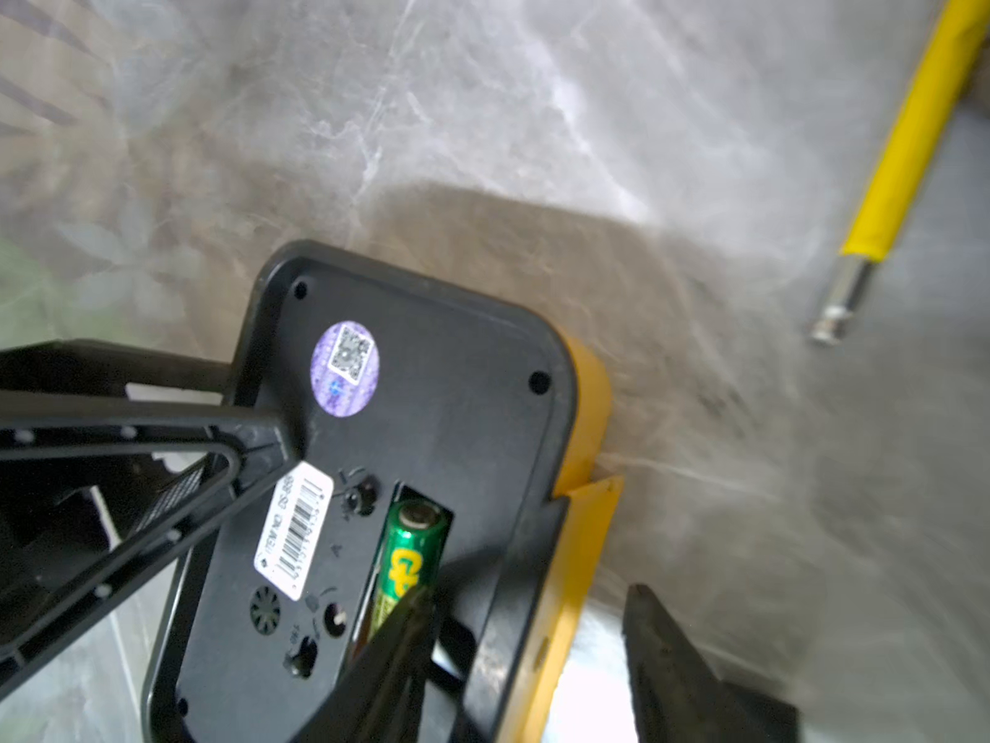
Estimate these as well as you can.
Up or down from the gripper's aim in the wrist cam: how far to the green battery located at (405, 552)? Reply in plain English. Roughly 0.012 meters up.
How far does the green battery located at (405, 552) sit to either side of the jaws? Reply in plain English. Estimate: 0.027 meters left.
